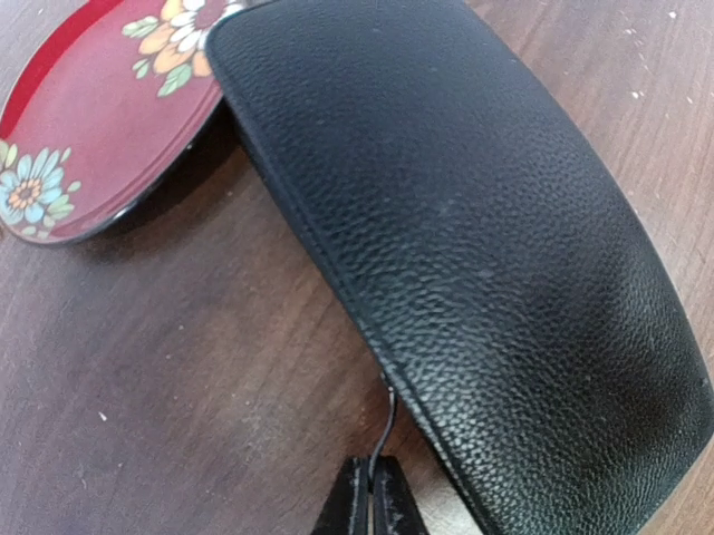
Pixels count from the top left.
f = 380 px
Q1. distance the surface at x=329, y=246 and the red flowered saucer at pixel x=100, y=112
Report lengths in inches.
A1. 5.7 in.

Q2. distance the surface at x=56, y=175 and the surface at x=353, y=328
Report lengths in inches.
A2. 6.1 in.

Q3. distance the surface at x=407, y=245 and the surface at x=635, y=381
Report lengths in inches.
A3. 3.0 in.

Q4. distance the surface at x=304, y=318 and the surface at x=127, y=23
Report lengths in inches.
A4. 7.3 in.

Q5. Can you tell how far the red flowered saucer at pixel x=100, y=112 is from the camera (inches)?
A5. 5.3 in.

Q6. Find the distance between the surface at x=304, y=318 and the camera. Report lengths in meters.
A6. 0.126 m.

